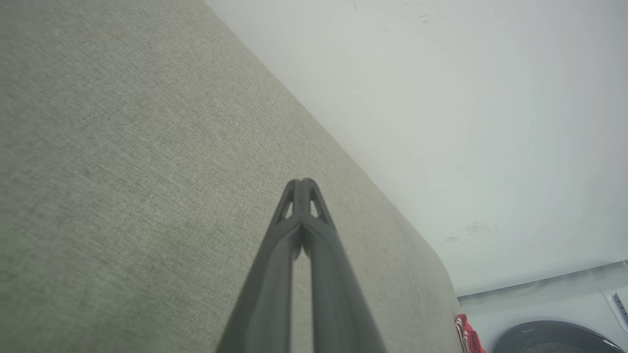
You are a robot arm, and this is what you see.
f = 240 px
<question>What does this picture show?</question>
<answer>A grey gripper points toward a large greyish woven-fabric surface beside a plain white area, with a dark rounded object and a bit of red at the lower right.</answer>
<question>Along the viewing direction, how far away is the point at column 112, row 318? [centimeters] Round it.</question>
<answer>12</answer>
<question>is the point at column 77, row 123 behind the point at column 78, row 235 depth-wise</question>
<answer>Yes</answer>
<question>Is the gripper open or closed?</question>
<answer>Closed, tips together</answer>
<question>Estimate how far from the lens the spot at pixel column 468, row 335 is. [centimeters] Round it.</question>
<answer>48</answer>
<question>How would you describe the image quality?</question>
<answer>Hazy and low in contrast</answer>
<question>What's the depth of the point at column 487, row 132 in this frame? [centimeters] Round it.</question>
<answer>63</answer>
